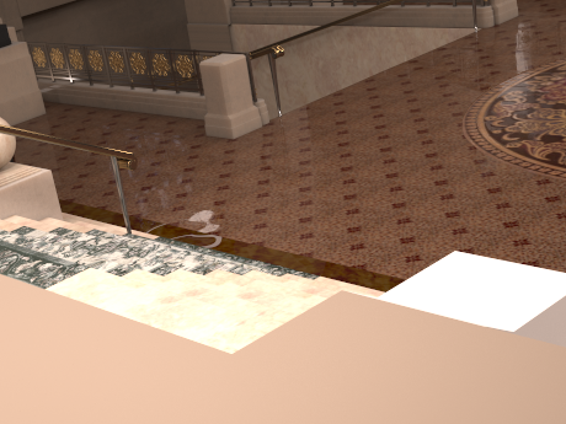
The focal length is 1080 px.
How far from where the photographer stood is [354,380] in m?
4.56

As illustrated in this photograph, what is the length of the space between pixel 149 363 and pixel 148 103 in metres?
8.78

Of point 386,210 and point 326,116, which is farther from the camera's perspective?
point 326,116

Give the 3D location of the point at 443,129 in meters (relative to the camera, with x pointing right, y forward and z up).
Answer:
(1.57, 10.98, 0.79)

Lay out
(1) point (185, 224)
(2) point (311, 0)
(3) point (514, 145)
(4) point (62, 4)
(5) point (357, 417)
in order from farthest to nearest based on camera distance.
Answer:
(4) point (62, 4), (2) point (311, 0), (3) point (514, 145), (1) point (185, 224), (5) point (357, 417)

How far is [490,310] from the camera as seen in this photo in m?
5.34

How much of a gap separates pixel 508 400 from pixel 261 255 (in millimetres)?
4519

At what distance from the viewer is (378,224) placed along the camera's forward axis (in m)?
8.86

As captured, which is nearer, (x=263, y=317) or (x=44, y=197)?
(x=263, y=317)

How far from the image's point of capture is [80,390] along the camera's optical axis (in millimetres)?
4824

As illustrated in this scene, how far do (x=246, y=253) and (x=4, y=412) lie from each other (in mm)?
4118

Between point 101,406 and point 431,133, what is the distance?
270 inches

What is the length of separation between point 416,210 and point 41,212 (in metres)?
3.07

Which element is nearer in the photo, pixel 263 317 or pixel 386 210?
pixel 263 317

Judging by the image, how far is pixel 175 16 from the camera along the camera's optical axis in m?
26.7

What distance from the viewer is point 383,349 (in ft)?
15.7

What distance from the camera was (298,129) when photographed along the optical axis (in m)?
11.8

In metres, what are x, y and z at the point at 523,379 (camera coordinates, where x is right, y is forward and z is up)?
(0.96, 4.38, -0.67)

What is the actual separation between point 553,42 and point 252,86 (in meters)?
3.89

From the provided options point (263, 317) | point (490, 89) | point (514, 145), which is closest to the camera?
point (263, 317)

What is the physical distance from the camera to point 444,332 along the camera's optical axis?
486 centimetres

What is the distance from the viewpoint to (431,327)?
4.92 m

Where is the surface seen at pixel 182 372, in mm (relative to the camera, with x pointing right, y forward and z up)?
(-452, 4843, -727)
